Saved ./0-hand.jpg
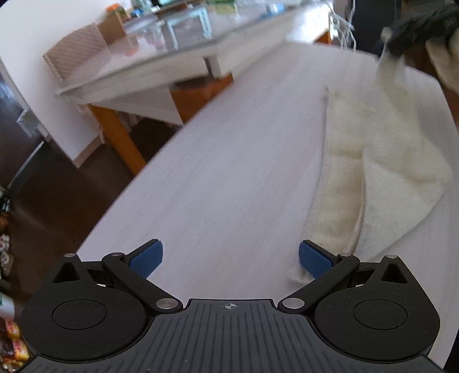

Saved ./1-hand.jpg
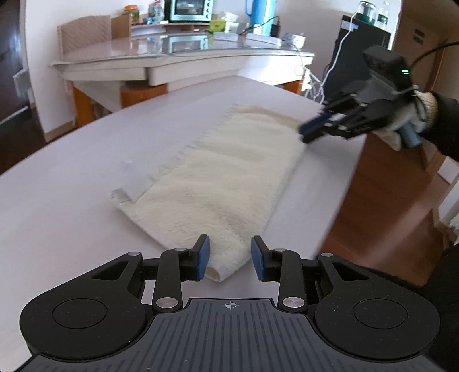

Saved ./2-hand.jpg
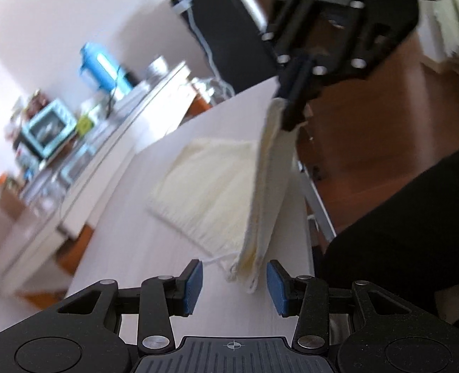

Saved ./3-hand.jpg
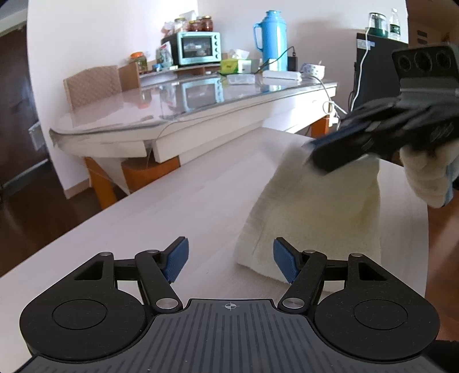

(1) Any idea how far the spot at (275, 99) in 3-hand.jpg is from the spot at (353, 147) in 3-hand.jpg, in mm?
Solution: 435 mm.
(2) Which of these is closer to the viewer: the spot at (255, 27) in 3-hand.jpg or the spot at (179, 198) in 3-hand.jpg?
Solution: The spot at (179, 198) in 3-hand.jpg.
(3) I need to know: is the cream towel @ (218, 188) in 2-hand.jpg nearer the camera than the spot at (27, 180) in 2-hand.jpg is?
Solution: Yes.
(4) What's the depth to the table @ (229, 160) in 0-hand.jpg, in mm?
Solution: 236 mm.
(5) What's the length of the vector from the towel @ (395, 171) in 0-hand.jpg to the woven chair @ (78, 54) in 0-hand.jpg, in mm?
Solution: 1652 mm.
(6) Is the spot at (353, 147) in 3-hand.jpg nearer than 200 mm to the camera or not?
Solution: Yes.
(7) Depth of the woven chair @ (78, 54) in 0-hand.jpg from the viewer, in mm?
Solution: 934 mm.
